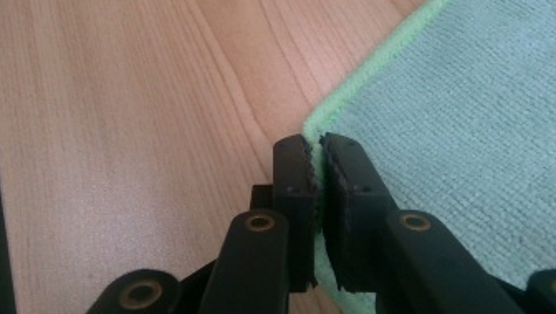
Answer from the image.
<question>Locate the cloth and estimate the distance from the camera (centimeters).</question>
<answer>(x=493, y=136), 9.5cm</answer>
